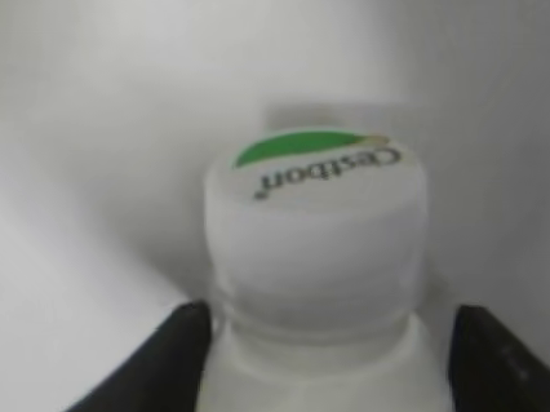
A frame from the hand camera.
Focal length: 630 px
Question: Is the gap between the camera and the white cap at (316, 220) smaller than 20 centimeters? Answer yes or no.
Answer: yes

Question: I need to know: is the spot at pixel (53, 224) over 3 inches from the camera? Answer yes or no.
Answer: yes

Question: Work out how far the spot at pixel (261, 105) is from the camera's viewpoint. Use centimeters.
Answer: 11.8 centimeters

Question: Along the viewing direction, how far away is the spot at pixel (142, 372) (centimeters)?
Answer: 9.3 centimeters

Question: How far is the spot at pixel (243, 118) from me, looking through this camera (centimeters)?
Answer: 12.0 centimeters

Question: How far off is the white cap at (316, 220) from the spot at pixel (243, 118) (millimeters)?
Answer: 37 millimeters

